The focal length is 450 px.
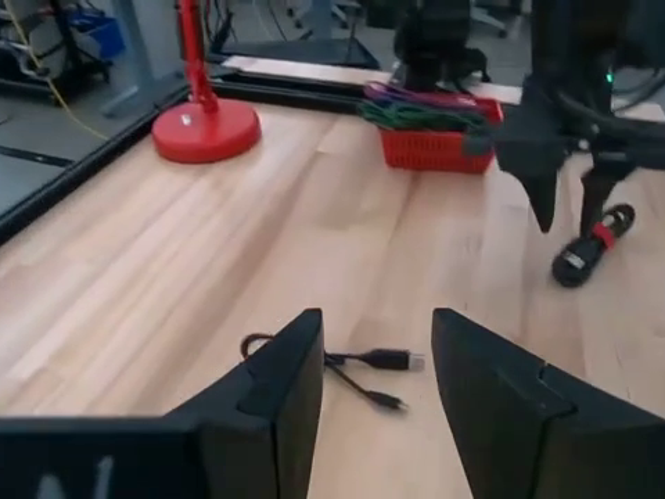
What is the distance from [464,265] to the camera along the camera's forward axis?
439 mm

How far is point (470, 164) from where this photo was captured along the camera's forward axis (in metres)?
0.548

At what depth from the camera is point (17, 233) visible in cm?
48.8

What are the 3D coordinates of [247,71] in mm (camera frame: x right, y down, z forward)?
(-146, -306, 774)

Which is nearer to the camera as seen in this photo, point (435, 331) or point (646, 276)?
point (435, 331)

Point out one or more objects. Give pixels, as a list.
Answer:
- thin cable [384,359]

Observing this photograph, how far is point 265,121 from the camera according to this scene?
0.679m

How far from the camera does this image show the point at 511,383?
0.222 ft

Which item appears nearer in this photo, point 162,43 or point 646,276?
point 646,276

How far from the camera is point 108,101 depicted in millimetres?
2756

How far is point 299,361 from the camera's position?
76mm

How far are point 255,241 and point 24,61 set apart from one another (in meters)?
2.957

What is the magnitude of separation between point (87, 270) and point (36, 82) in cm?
291.1

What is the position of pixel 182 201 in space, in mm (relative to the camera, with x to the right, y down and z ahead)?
(-175, -56, 528)

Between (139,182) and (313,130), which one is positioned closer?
(139,182)

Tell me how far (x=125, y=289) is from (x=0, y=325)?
0.105 metres

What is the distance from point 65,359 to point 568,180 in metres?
0.570

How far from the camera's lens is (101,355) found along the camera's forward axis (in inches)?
14.49
